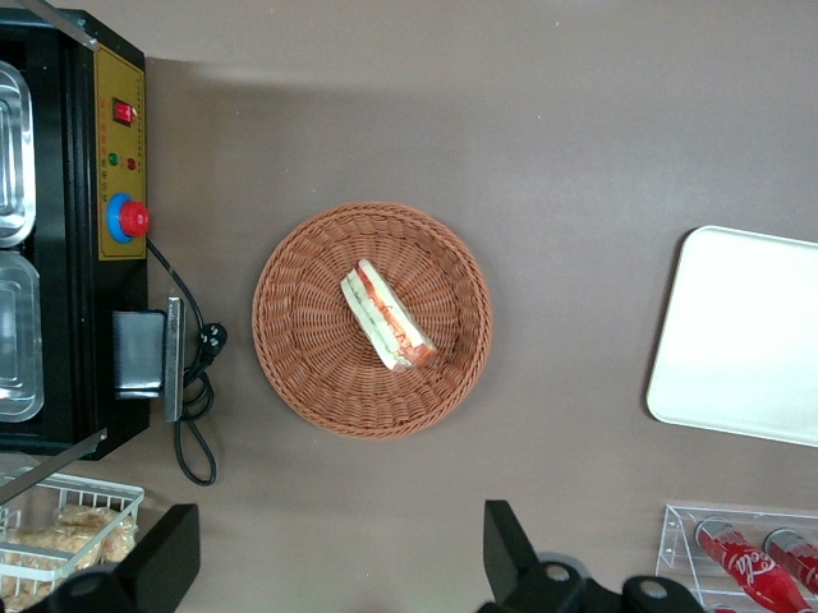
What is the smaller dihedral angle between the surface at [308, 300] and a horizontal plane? about 3°
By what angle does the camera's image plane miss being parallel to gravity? about 84°
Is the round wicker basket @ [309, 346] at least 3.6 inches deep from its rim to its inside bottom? no
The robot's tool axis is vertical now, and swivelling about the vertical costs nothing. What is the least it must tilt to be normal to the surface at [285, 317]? about 46°
